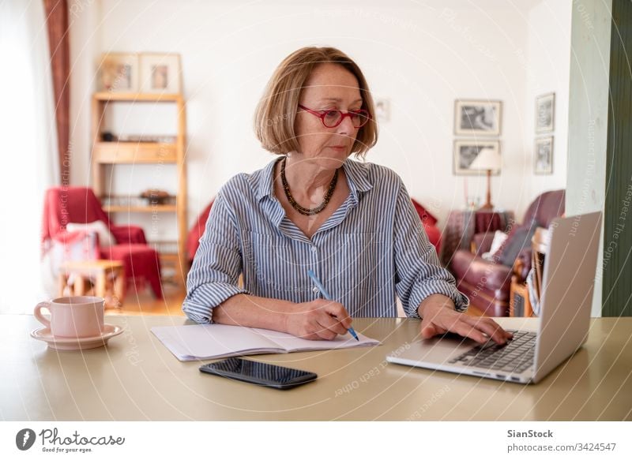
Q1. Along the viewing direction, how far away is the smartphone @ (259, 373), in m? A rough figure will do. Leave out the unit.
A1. 1.4

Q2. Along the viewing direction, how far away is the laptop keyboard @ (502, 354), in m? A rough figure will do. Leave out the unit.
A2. 1.5

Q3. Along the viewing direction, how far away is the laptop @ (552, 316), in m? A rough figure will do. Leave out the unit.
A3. 1.3

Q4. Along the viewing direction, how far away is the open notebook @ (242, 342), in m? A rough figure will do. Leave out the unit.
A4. 1.6

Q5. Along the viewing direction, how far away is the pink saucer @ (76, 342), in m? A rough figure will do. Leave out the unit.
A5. 1.5

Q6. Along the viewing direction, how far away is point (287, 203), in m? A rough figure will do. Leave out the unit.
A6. 2.0

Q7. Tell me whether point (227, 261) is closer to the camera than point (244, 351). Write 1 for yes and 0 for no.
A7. 0

